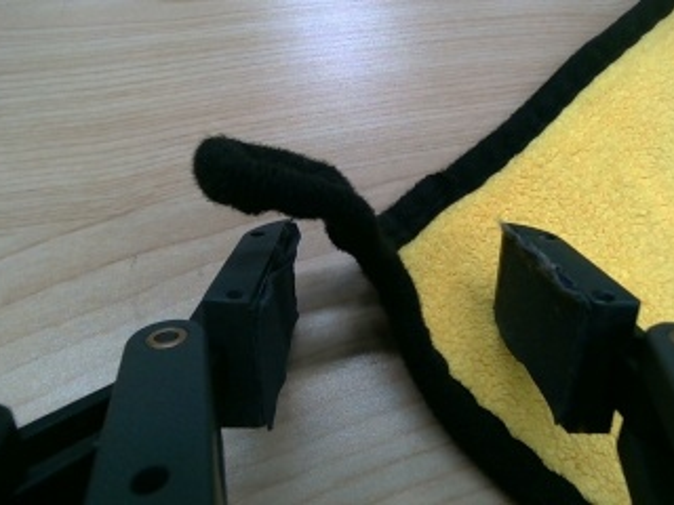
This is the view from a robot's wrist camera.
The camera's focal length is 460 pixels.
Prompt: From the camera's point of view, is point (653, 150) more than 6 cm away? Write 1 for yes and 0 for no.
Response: 1

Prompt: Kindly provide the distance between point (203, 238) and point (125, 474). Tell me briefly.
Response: Roughly 7.9 cm in a straight line.

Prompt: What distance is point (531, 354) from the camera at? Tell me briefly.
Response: 8.0 cm or so.

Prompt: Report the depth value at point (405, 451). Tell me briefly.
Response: It's 9.6 cm away.

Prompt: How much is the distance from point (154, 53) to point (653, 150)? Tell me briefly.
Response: 16.3 cm or so.

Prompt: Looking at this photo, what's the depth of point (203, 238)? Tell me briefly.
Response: Roughly 12.0 cm from the viewpoint.

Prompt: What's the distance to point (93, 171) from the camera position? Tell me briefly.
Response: It's roughly 13.1 cm from the lens.

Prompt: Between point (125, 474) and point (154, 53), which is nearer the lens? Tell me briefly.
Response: Should be point (125, 474).

